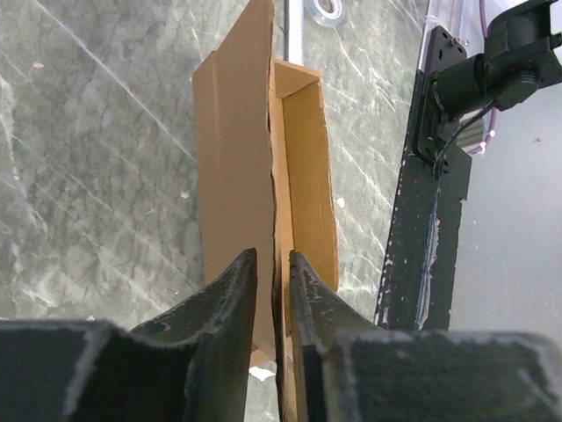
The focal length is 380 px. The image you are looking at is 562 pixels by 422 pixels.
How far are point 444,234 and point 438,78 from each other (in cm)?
19.4

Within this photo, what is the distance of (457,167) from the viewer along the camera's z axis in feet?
1.618

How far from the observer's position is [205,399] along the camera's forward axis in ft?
0.191

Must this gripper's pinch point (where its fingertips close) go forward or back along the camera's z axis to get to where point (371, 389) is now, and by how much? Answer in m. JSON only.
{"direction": "back", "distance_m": 0.119}

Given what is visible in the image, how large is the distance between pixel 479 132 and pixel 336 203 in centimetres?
28.6

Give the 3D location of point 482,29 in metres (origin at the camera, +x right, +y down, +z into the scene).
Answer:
(0.315, -0.284, 0.582)

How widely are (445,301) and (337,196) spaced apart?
7.62 inches

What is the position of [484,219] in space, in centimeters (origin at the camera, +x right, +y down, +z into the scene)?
(28.0, 1.2, 51.3)

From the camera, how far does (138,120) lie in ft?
0.950

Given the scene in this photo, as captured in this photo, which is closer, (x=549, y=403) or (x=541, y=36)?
(x=549, y=403)

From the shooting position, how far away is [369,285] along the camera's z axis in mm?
389

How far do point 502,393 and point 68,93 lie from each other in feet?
1.003

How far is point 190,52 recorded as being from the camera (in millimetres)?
320

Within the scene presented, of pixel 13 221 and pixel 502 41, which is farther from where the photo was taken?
pixel 502 41

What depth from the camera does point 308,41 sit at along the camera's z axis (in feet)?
1.282

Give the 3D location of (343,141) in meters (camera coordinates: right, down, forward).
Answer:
(0.066, -0.072, 0.397)

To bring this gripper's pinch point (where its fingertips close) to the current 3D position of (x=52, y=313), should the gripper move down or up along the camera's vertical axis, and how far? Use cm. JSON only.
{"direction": "down", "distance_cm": 4.7}

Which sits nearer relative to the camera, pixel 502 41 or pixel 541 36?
pixel 541 36

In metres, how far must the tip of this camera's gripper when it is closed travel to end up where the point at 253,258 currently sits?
0.017

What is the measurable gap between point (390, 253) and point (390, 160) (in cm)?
10.6

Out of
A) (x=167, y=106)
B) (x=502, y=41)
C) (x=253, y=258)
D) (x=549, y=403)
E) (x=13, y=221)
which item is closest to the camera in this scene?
(x=549, y=403)

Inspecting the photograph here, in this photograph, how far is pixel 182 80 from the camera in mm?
313

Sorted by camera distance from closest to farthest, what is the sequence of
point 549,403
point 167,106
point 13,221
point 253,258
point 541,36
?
1. point 549,403
2. point 253,258
3. point 13,221
4. point 167,106
5. point 541,36

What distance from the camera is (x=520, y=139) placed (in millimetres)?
602

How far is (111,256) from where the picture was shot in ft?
0.878

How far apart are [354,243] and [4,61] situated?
0.318 m

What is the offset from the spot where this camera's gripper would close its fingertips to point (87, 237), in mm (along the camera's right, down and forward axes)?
(-130, 0, 112)
